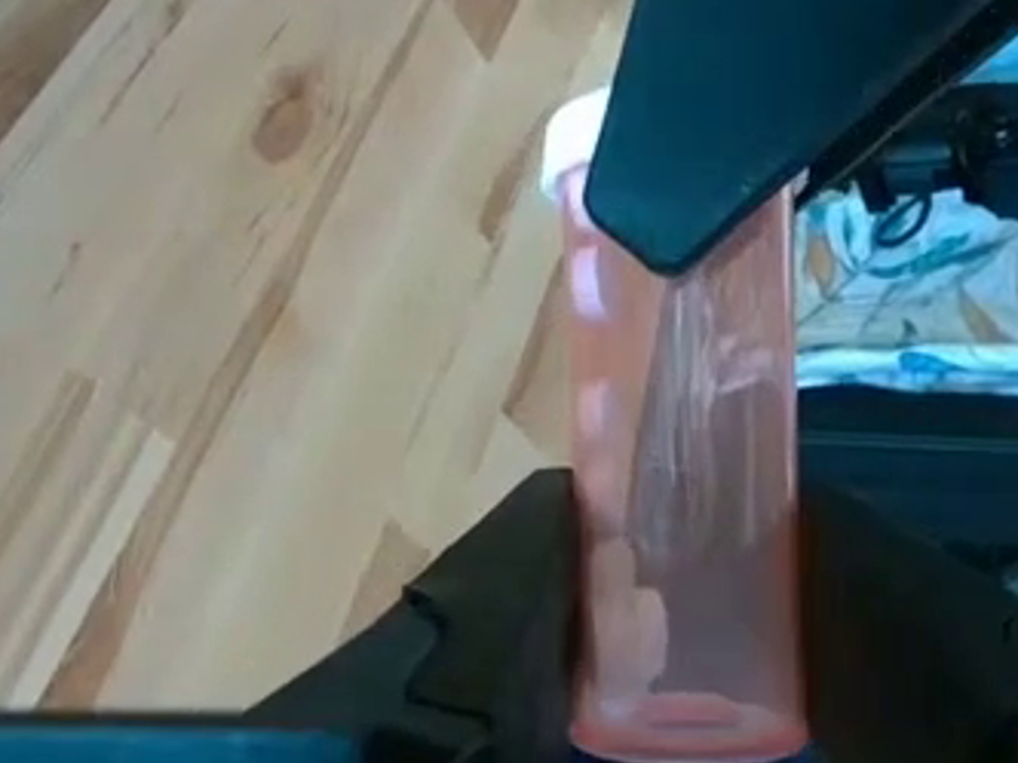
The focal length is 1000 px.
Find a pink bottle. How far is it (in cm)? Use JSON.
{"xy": [682, 341], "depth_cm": 9.9}
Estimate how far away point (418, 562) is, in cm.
39.5
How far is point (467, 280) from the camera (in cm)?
41.6
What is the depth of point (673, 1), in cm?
9.2
